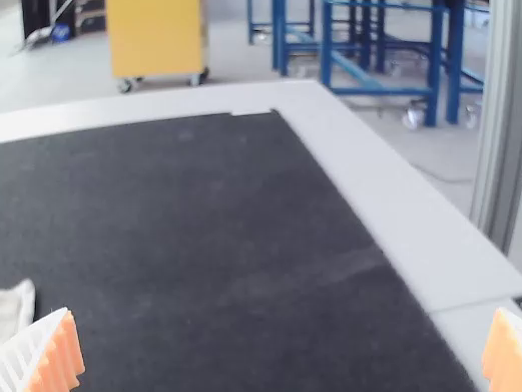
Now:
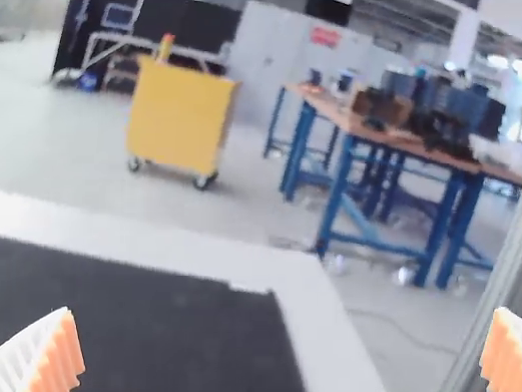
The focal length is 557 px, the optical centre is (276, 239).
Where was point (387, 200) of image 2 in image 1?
[378, 50]
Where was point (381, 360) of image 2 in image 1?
hidden
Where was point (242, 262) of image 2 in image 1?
[241, 96]
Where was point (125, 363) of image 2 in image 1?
[140, 195]
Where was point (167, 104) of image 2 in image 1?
[140, 21]
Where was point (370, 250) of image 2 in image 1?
[373, 98]
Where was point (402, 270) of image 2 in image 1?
[410, 112]
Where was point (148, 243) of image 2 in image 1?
[144, 105]
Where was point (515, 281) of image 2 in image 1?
[511, 46]
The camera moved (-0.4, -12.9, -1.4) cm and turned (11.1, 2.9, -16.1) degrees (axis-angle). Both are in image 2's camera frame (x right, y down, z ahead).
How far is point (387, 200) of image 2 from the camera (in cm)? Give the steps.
Same point in image 1: (378, 50)
Lens distortion: too large to triangulate
Depth ≈ 459.1 cm
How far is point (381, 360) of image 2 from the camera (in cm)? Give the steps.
Same point in image 1: hidden, so can't triangulate
Depth ≈ 252.8 cm
